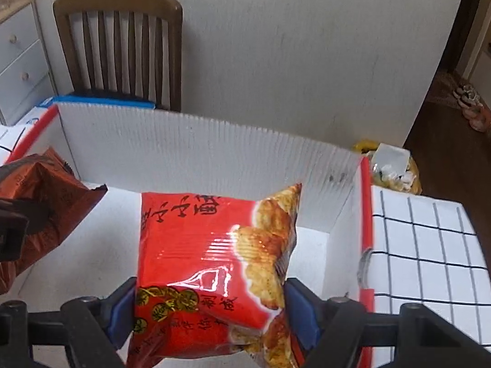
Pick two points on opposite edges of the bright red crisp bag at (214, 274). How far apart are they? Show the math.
Actual size ~ 6.4 cm
Edge pixels: (212, 355), (217, 196)
Size in pixels = sqrt((217 - 212)**2 + (355 - 196)**2) = 159 px
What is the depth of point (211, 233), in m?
0.129
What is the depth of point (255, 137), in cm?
26.2
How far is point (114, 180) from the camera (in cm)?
34.3
